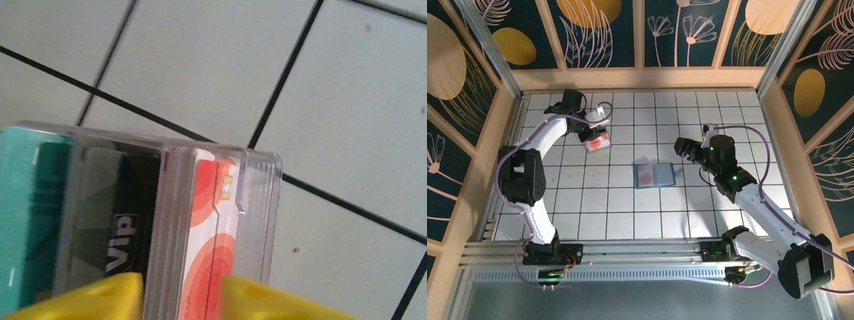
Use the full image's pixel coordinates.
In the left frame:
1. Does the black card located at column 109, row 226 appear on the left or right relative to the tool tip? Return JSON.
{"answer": "left"}
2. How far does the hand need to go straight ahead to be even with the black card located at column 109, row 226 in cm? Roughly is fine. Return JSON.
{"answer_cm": 6}
